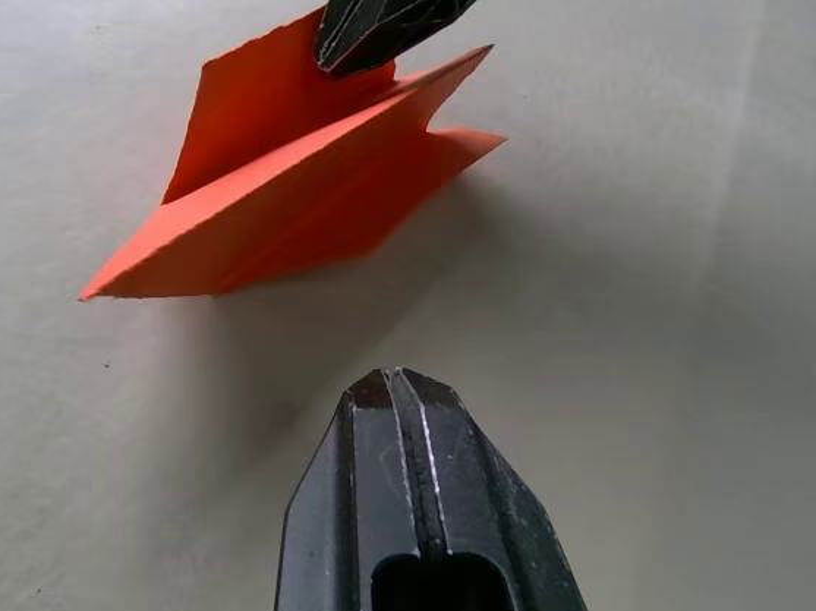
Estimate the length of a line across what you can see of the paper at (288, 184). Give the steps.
Real size ≈ 5.9 cm
Edges: (250, 42), (311, 267)
Size in the image = √((311 - 250)² + (267 - 42)²) = 233 px
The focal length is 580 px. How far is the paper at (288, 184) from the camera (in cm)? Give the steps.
Depth = focal length · real size / size in the image = 580 · 5.9 / 233 = 14.7 cm
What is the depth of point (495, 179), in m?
0.203
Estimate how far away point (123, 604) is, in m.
0.108
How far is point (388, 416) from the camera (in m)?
0.073
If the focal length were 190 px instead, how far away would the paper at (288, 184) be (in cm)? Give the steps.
Depth = focal length · real size / size in the image = 190 · 5.9 / 233 = 4.8 cm
